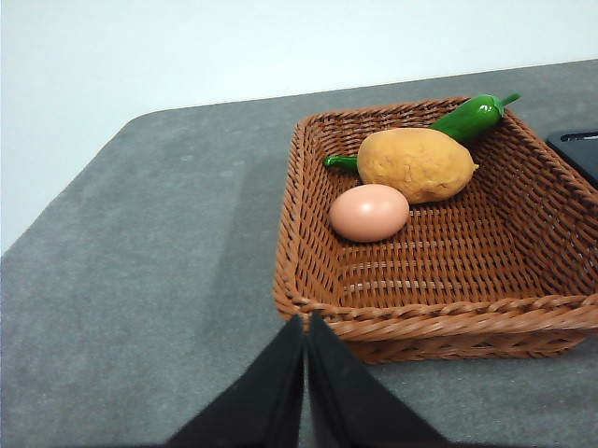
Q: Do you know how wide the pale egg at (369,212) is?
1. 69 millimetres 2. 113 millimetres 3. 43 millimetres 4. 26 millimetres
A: 3
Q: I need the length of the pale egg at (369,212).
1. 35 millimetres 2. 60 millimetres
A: 2
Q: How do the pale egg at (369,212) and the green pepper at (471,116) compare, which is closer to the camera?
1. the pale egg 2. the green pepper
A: 1
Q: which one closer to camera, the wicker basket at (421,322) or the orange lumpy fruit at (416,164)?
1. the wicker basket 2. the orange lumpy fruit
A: 1
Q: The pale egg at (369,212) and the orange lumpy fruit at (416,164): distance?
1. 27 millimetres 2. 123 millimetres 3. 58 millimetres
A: 3
